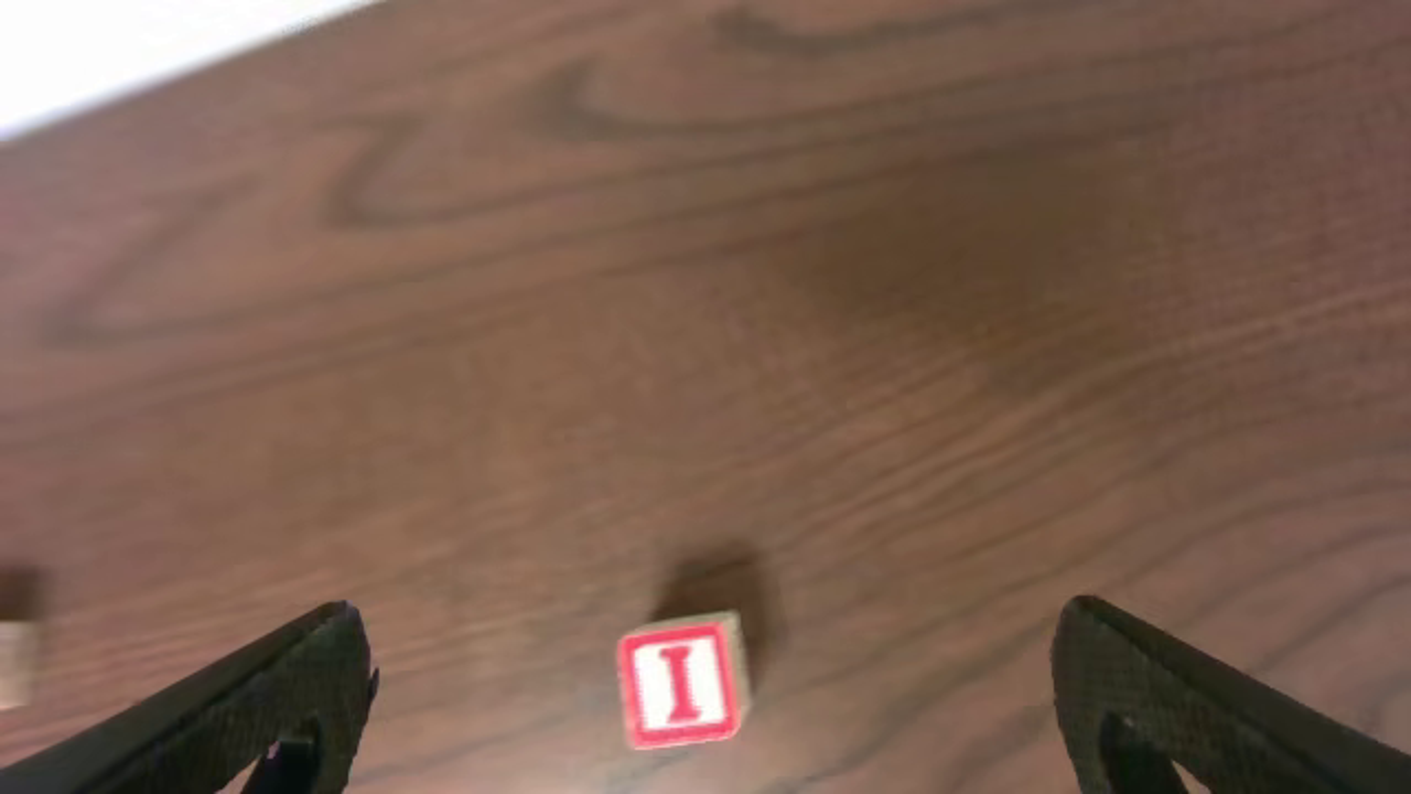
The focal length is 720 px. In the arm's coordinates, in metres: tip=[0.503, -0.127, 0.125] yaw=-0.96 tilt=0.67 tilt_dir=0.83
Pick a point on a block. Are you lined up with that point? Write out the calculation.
Block: at (684, 676)
Where the gripper would land if it went straight down: (775, 600)
Offset right in the picture ≈ -0.023 m
Offset up in the picture ≈ -0.019 m
Picture right, in the arm's axes = (cos(yaw), sin(yaw)) = (cos(-0.96), sin(-0.96)) = (0.574, -0.819)
Picture up, in the arm's axes = (-sin(yaw), cos(yaw)) = (0.819, 0.574)
Move = offset right · picture right + offset up · picture up = -0.023 · (0.574, -0.819) + (-0.019) · (0.819, 0.574) = (-0.029, 0.008) m
Target = tip + move = (0.503, -0.127) + (-0.029, 0.008) = (0.474, -0.119) m
Length of the move = √((-0.029)² + 0.008²) = 0.030 m
Lined up (within 0.02 m)? 0.030 ≥ 0.02, so no
